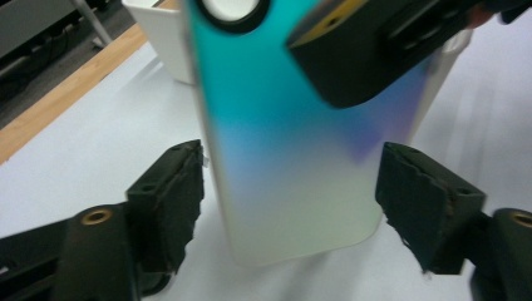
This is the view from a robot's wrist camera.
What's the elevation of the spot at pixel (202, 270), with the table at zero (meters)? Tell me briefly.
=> It's 0.000 metres up.
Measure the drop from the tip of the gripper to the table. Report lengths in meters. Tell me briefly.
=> The drop is 0.100 metres.
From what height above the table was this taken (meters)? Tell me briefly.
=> The camera is at 0.198 metres.
